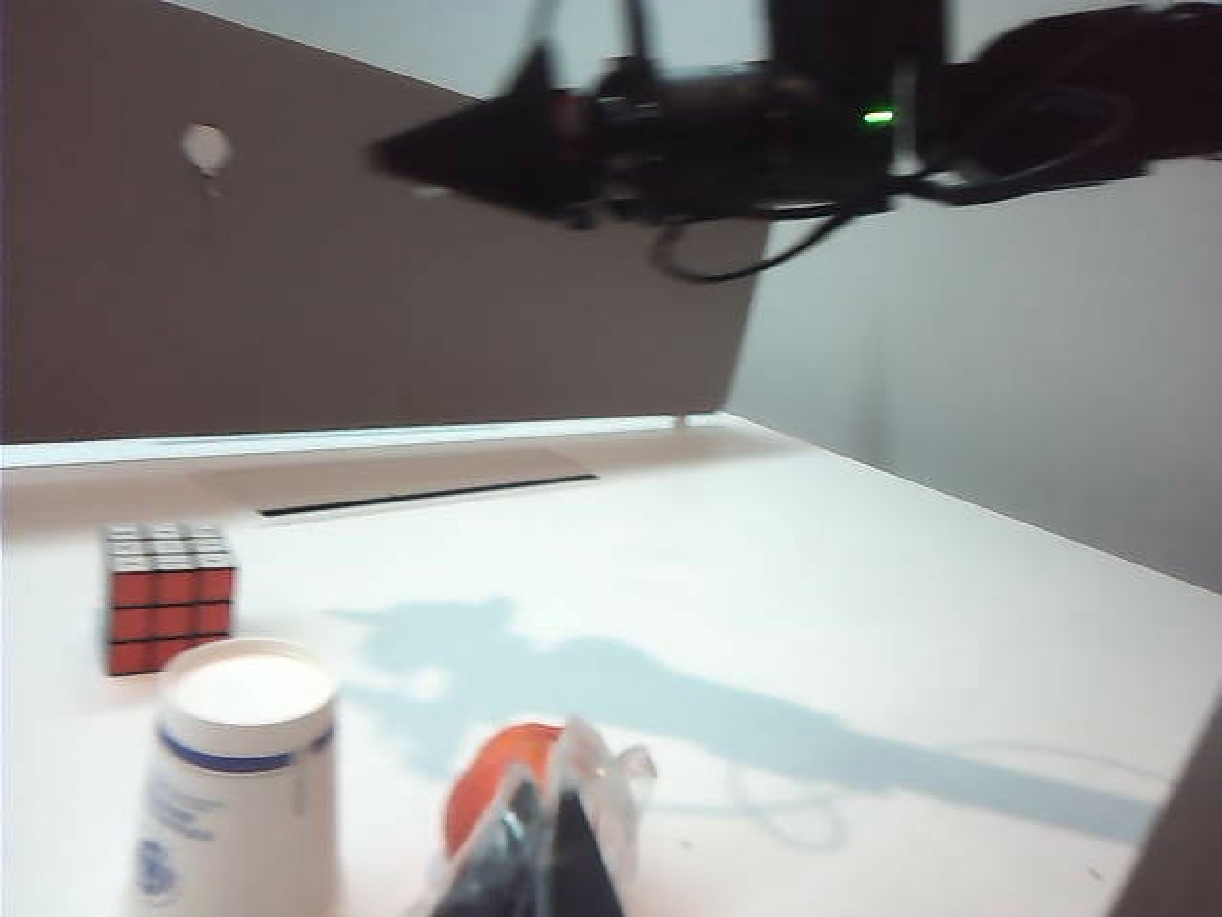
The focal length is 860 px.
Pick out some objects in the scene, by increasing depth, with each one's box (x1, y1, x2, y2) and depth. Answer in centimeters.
white paper cup: [132, 638, 338, 917]; 27.1 cm
rubik's cube: [105, 523, 237, 674]; 43.5 cm

